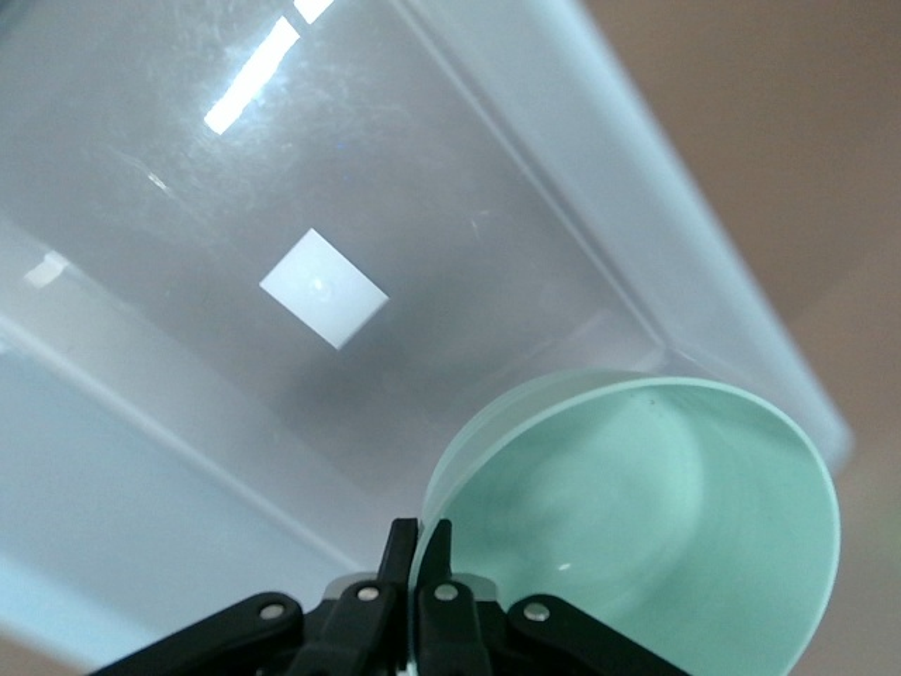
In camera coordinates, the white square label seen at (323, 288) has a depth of 24.6 centimeters.
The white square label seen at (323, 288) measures 4.7 centimeters across.
